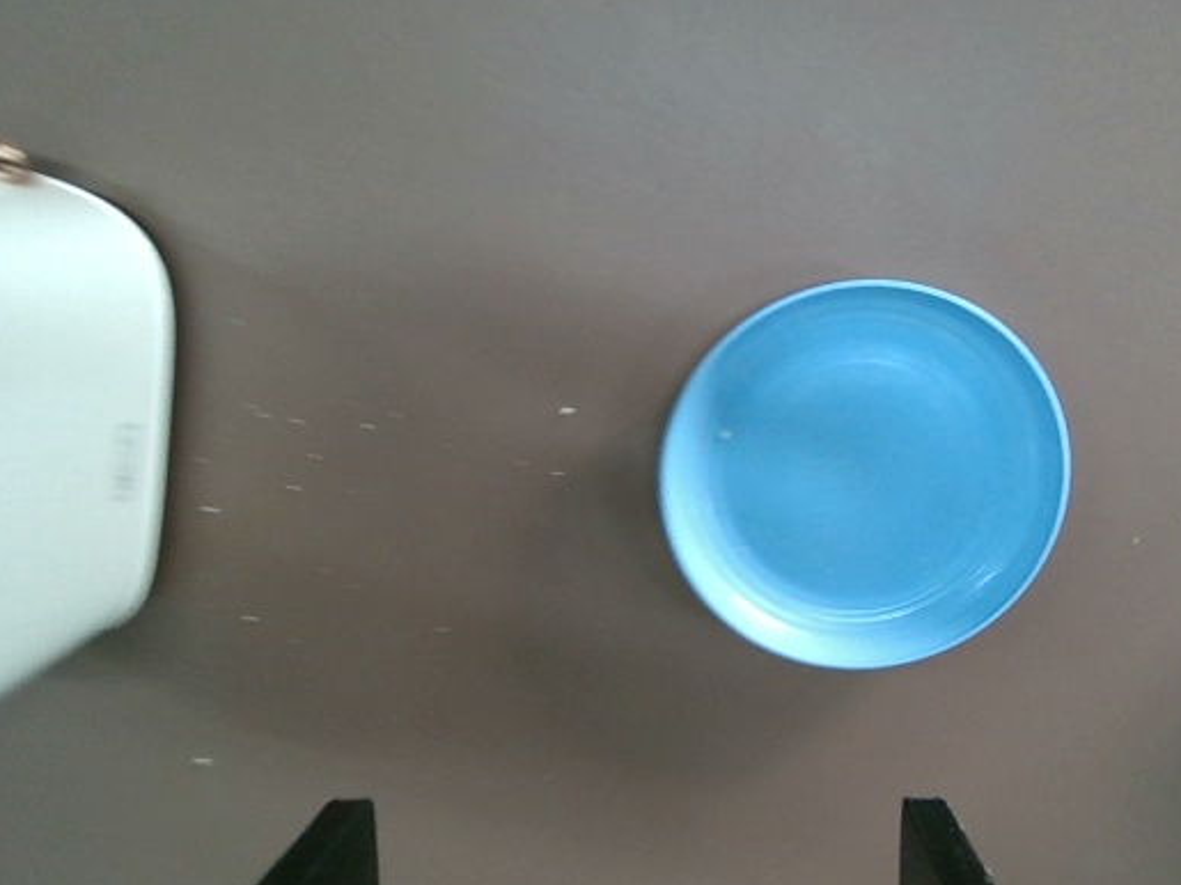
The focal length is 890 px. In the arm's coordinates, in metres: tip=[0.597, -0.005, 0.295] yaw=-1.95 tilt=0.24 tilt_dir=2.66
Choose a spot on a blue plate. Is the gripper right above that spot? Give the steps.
Blue plate: pixel (865, 459)
Where the gripper would land: (689, 424)
Offset right in the image ≈ 0.087 m
Offset up in the image ≈ -0.022 m
Image right, in the arm's axes = (cos(yaw), sin(yaw)) = (cos(-1.95), sin(-1.95)) = (-0.370, -0.929)
Image up, in the arm's axes = (-sin(yaw), cos(yaw)) = (0.929, -0.370)
Move = offset right × image right + offset up × image up = 0.087 × (-0.370, -0.929) + (-0.022) × (0.929, -0.370) = (-0.053, -0.073) m
New position = tip + move = (0.597, -0.005) + (-0.053, -0.073) = (0.544, -0.078) m
Length of the move = √((-0.053)² + (-0.073)²) = 0.090 m
Lined up (within 0.02 m)? 0.090 ≥ 0.02, so no
